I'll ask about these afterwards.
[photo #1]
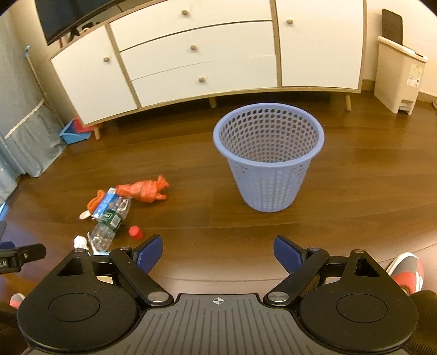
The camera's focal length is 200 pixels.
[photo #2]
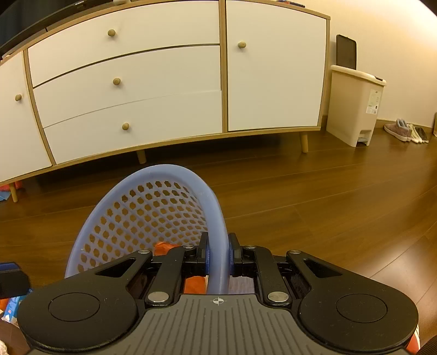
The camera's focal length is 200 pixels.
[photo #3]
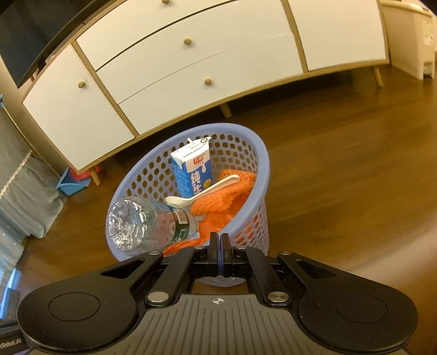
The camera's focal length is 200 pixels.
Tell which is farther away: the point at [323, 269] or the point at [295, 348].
The point at [323, 269].

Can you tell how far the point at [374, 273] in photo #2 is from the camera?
339mm.

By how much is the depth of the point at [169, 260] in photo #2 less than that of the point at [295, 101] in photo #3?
593mm.

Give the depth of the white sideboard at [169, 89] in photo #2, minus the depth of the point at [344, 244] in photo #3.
201mm.

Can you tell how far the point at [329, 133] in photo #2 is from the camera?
978mm.

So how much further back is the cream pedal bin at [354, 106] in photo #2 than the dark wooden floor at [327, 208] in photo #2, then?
234mm.

